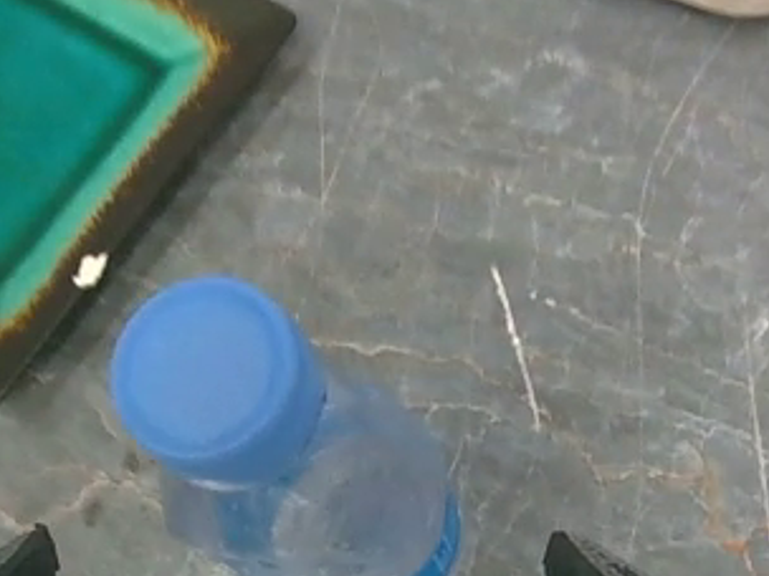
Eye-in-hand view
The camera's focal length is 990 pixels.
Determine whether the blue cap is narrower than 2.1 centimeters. No
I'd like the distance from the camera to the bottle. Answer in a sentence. The scene depth at the bottle is 16.8 centimeters.
